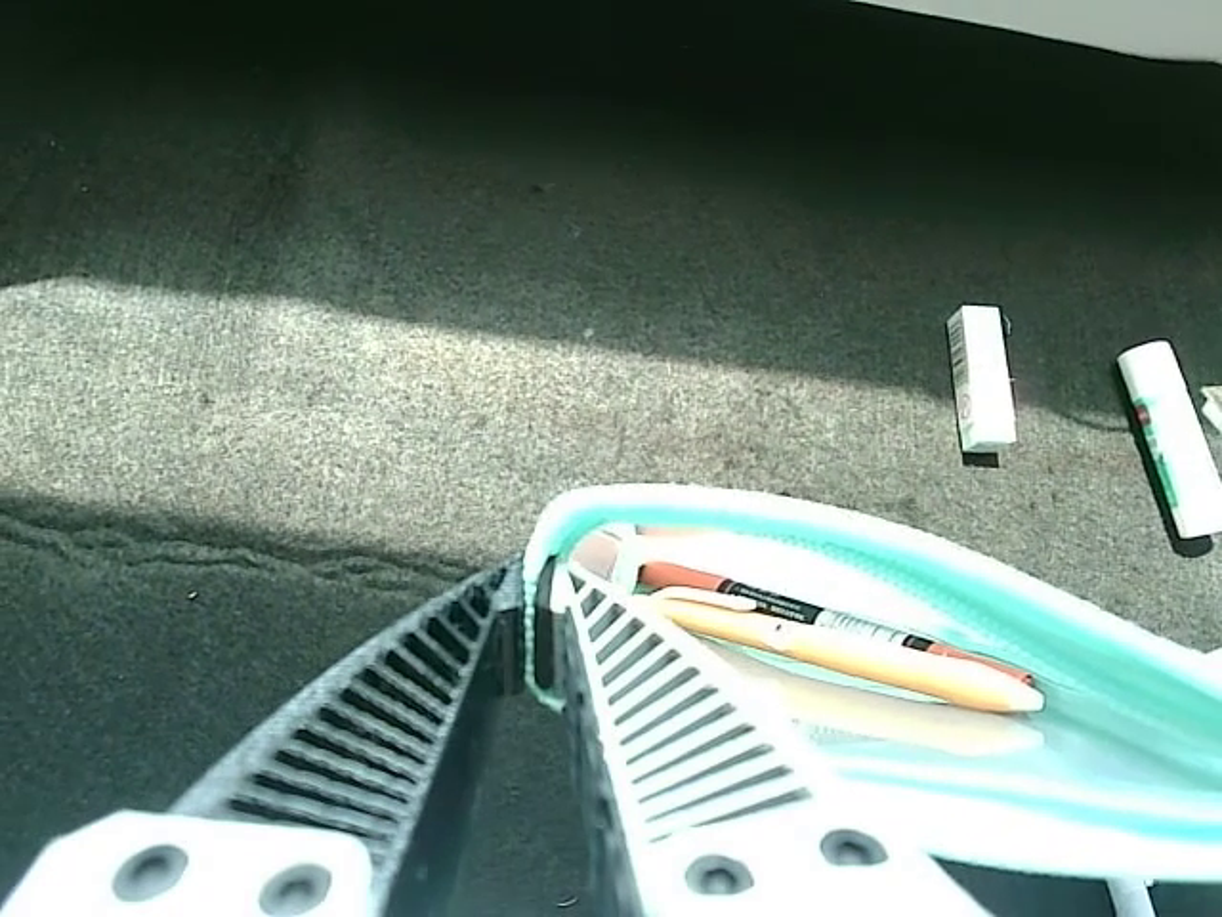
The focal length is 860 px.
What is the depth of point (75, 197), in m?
0.348
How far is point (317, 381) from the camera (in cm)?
33.3
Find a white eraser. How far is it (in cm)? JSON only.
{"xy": [980, 379], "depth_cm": 33.6}
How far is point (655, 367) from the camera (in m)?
0.339
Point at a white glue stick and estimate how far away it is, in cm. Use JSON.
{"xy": [1169, 434], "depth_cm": 33.6}
